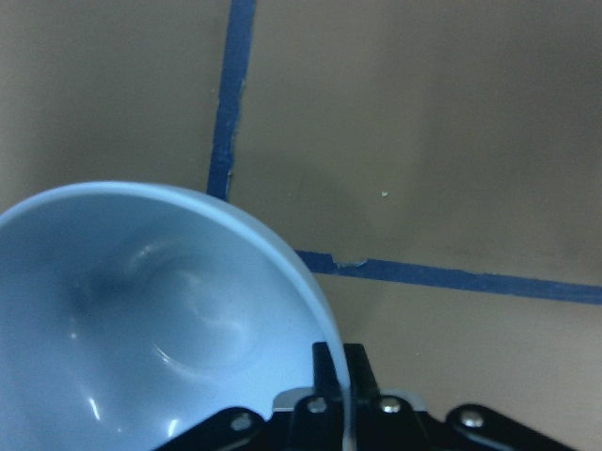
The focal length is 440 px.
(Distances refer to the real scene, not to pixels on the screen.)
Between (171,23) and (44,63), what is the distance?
0.05 m

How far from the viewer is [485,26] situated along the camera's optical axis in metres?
0.18

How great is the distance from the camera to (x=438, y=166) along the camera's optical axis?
196 mm

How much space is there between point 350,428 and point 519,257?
139 millimetres

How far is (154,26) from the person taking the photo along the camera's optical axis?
16.9cm

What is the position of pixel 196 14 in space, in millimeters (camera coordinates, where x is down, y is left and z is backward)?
(-83, 42, -169)

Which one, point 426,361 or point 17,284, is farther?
point 426,361

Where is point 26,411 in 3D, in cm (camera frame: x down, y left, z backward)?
(6.7, 10.1, -15.9)

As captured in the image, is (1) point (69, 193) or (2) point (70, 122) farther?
(2) point (70, 122)

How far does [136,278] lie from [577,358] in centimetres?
22.7

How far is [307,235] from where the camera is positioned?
197mm

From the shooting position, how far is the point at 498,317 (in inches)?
8.66

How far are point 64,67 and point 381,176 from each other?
0.445 feet

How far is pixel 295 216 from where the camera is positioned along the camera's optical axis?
194 mm

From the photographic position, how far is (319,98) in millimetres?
183

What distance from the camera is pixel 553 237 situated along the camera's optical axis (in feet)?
0.70

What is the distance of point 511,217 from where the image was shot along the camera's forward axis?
207 mm

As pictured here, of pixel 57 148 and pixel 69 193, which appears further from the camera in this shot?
pixel 57 148

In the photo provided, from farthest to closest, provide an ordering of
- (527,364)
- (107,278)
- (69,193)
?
(527,364), (107,278), (69,193)

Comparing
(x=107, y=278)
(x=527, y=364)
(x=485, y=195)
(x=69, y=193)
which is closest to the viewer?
(x=69, y=193)

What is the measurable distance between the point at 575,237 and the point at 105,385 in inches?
8.88

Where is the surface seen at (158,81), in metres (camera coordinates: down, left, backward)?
(-0.058, 0.058, -0.174)

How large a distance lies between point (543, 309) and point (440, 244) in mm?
69
